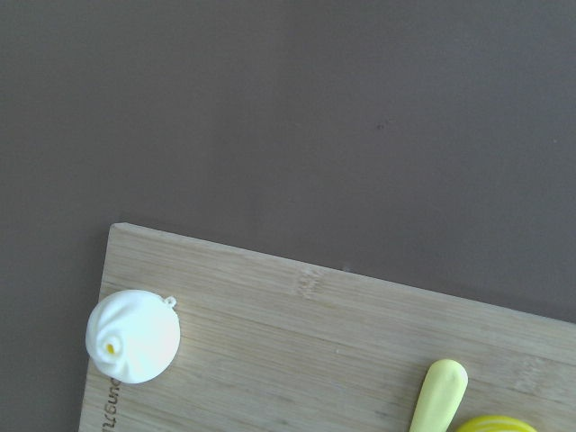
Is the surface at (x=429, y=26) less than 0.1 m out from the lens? No.
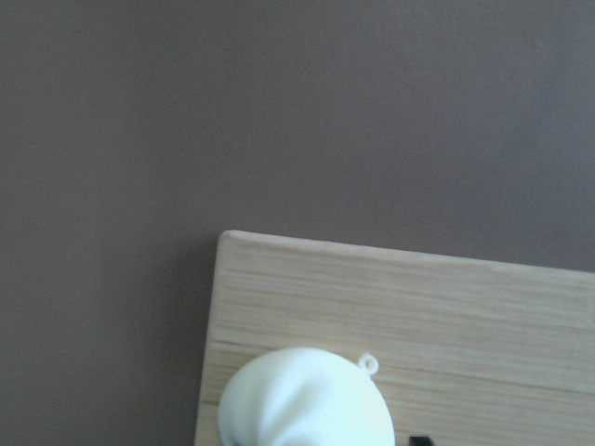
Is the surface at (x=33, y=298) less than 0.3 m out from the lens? Yes.
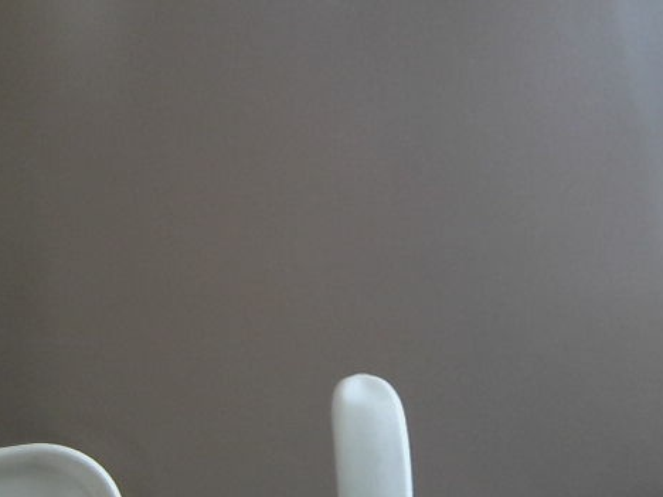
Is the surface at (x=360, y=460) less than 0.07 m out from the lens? No.
